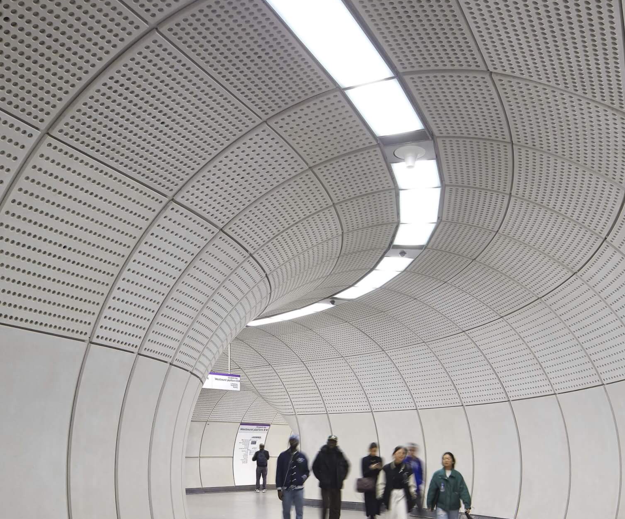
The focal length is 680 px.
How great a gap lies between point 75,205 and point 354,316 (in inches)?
478

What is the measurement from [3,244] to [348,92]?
3789 mm

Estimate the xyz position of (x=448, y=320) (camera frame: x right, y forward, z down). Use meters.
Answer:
(3.35, 16.53, 1.52)

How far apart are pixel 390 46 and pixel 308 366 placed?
17.3 meters

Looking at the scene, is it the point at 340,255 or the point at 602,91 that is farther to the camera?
the point at 340,255

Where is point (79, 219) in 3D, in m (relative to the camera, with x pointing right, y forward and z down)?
(-2.44, 7.19, -0.42)

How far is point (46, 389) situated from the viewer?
759 cm

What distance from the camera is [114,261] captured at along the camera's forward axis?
7944 millimetres

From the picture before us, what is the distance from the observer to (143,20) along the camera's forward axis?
5620mm

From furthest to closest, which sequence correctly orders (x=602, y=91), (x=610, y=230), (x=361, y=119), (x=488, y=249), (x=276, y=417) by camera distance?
1. (x=276, y=417)
2. (x=488, y=249)
3. (x=610, y=230)
4. (x=361, y=119)
5. (x=602, y=91)

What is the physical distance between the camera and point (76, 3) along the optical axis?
526cm

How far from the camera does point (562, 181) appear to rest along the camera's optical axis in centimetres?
867

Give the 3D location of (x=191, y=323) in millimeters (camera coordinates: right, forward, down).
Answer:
(-1803, 10191, 959)

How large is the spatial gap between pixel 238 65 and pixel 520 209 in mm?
5426

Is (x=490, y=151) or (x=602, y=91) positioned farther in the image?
(x=490, y=151)

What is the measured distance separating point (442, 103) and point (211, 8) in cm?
291

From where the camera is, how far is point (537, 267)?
11990 millimetres

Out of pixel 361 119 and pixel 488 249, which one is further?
pixel 488 249

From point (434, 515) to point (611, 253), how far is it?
35.6 feet

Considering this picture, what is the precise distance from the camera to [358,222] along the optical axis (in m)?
11.0

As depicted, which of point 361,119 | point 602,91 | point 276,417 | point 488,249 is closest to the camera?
point 602,91

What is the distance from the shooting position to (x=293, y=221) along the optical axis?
1012cm

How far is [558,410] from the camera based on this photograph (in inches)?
586
